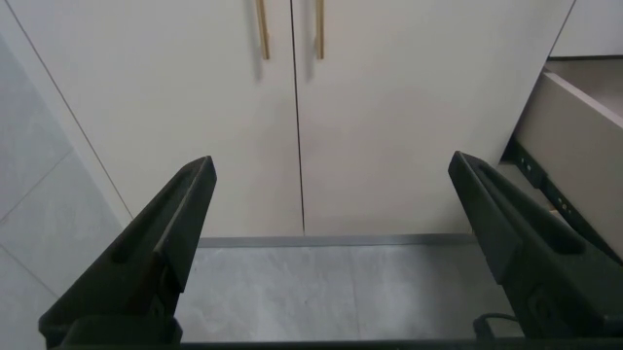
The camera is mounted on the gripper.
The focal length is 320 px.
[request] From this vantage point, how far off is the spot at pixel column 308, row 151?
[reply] About 604 mm.
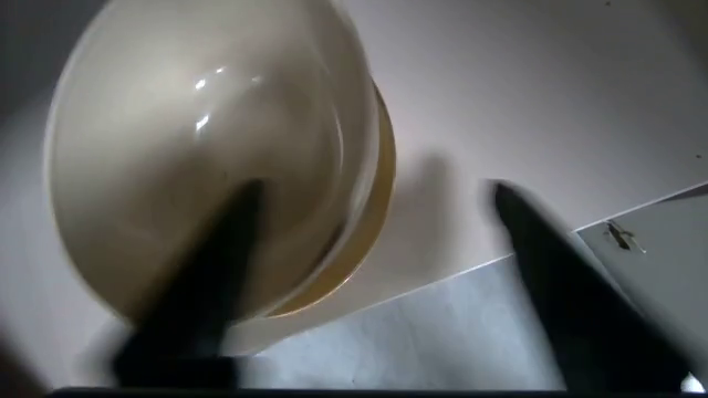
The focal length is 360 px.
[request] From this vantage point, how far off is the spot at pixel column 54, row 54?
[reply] About 320 mm.
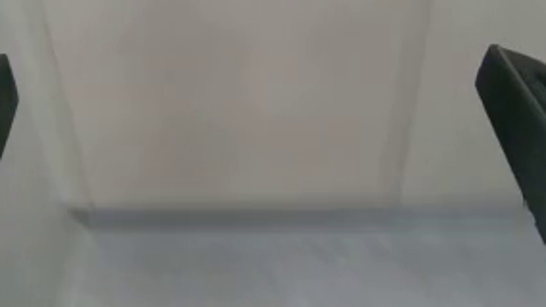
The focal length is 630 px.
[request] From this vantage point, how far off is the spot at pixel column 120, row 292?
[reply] About 841 mm.
